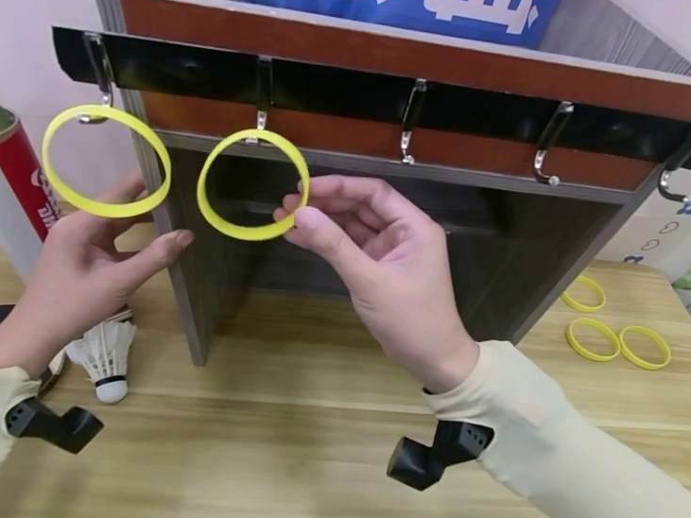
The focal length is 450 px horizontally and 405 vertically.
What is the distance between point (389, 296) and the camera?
239mm

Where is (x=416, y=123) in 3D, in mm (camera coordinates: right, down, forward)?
(40, -83, 248)

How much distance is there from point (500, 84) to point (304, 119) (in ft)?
0.36

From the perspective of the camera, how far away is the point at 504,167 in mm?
274

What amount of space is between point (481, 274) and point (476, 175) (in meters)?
0.28

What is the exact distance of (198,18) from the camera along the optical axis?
20.8 centimetres

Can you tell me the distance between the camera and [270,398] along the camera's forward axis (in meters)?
0.48

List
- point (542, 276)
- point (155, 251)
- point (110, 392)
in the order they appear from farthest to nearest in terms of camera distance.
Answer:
point (110, 392)
point (542, 276)
point (155, 251)

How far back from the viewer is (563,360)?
565 millimetres

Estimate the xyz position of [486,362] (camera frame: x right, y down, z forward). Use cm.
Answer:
(7.8, 6.4, 25.0)

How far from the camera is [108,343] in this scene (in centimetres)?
45.2

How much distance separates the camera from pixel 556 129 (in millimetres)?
246

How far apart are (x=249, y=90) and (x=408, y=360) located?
18.2 centimetres

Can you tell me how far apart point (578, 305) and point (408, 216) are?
0.48 meters

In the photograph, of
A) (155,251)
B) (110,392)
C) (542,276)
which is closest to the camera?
(155,251)

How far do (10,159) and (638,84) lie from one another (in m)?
0.48

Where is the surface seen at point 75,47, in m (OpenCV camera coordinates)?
(-0.129, -0.113, 0.221)

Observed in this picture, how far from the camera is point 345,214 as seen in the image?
0.949 feet

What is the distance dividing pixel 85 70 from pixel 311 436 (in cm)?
39.2

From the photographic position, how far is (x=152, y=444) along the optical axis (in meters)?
0.43

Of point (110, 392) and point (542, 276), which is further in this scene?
point (110, 392)

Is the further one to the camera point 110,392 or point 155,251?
point 110,392
